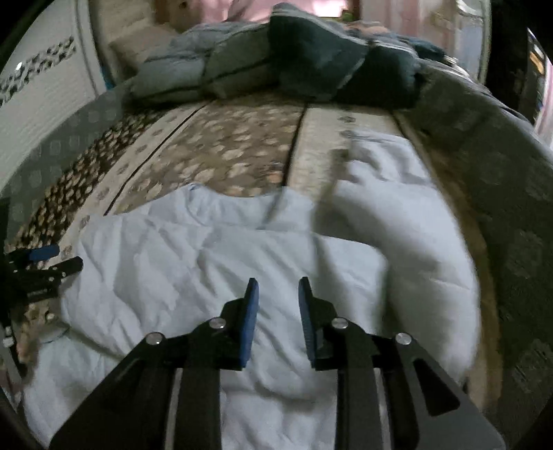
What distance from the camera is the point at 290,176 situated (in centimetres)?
40.3

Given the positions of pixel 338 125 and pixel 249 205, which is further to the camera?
pixel 338 125

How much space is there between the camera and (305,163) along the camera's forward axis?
427 millimetres

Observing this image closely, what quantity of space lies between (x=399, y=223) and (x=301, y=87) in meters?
0.64

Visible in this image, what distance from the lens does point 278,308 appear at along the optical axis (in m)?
0.16

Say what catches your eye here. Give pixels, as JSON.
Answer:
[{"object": "garment", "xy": [207, 262]}]

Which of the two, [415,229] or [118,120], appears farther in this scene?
[118,120]

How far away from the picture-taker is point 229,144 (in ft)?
1.62

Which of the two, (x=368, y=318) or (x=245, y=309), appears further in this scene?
(x=368, y=318)

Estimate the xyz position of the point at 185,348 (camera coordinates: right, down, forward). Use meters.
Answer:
(-0.035, 0.045, 0.066)

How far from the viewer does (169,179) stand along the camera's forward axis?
43.6 centimetres

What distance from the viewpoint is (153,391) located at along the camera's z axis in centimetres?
4.3

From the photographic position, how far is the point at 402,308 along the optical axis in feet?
0.51

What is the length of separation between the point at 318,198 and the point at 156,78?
0.99 meters

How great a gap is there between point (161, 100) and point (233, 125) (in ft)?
1.97

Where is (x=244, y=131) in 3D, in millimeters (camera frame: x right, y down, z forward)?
(-89, -261, 530)

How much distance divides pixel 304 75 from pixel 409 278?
68.3 centimetres

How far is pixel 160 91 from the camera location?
74.9 centimetres
